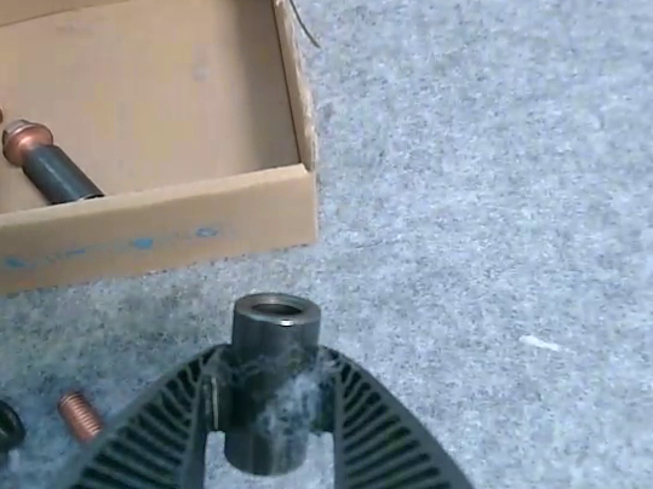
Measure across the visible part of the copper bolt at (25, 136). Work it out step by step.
True size ≈ 1.9 cm
Endpoints: (3, 152), (43, 125)
Size in pixels = √((43 - 3)² + (152 - 125)²) = 48 px
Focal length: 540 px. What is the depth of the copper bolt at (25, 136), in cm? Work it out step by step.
Distance = focal length × true size / size in pixels = 540 × 1.9 / 48 = 21.4 cm
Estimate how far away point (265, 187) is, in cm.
16.6
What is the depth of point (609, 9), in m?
0.25
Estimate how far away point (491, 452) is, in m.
0.18
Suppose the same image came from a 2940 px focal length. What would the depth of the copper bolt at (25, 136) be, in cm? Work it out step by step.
Distance = focal length × true size / size in pixels = 2940 × 1.9 / 48 = 116.4 cm
